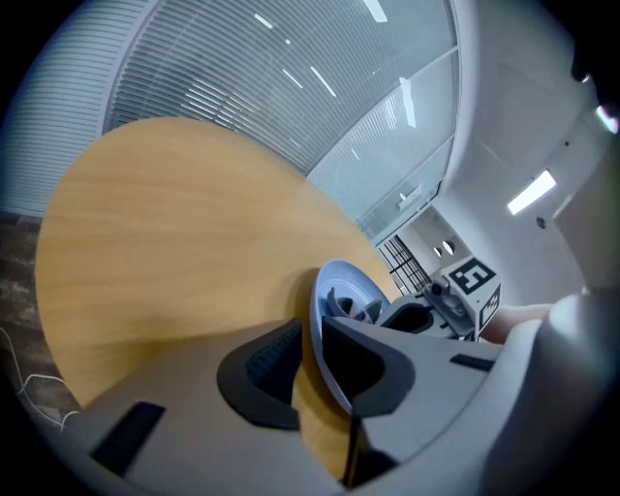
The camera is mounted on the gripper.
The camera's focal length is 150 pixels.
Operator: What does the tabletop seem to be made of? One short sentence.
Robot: It seems to be made of wood.
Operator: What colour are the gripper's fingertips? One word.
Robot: Black
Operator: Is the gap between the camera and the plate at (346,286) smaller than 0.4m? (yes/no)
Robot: Yes.
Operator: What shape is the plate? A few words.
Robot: Round and shallow
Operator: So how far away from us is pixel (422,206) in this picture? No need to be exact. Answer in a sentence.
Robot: In this image, the depth of pixel (422,206) is roughly 2.9m.
